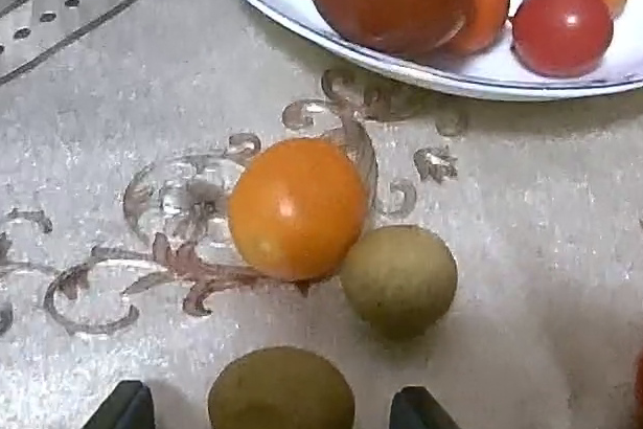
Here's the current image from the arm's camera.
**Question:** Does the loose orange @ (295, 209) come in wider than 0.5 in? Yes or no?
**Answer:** yes

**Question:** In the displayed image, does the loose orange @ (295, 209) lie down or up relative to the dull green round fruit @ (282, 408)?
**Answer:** up

